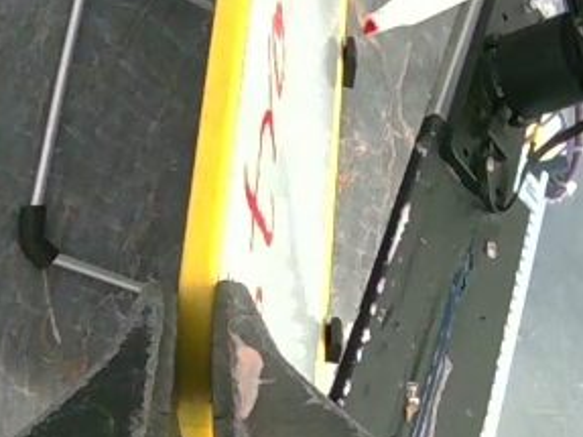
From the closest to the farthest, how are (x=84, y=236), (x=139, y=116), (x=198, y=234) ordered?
(x=198, y=234) < (x=84, y=236) < (x=139, y=116)

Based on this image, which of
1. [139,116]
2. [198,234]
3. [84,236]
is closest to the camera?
[198,234]

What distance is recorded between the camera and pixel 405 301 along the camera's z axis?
1.697ft

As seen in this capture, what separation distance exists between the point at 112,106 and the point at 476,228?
0.930ft

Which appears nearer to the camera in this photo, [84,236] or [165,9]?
[84,236]

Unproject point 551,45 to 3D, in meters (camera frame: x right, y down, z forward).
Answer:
(0.169, -0.114, 0.591)

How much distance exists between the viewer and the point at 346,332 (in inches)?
18.72

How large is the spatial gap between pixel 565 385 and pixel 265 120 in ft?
1.65

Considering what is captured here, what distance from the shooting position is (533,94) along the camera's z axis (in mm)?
606

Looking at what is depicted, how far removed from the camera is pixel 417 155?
56.0cm

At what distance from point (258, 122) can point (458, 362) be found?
390 mm

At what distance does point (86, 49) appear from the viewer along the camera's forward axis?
15.11 inches

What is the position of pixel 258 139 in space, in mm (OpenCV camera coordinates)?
(-7, -16, 175)

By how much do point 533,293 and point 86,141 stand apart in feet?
1.18

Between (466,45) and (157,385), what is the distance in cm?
55.4

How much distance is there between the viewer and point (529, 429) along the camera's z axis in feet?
1.90

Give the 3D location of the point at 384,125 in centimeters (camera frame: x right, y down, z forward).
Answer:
(5.5, -5.7, 53.9)

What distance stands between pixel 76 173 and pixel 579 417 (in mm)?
422

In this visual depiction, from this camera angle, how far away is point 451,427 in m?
0.52

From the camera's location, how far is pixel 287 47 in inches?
8.08

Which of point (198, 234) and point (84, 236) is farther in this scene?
point (84, 236)

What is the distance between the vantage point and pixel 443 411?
1.696ft
